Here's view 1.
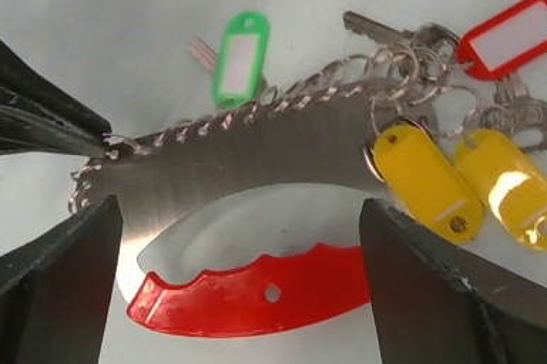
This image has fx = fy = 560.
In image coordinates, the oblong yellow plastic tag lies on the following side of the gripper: right.
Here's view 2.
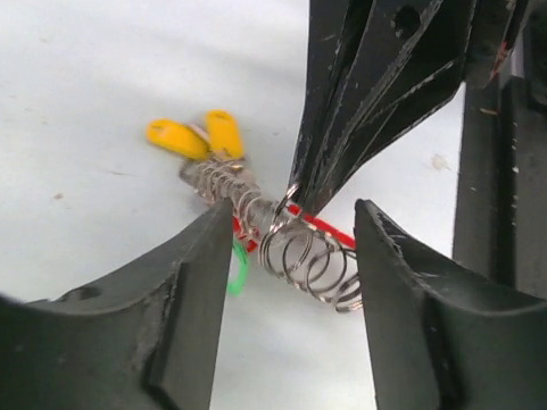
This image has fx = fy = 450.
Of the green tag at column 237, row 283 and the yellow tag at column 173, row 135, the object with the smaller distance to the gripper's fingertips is the green tag.
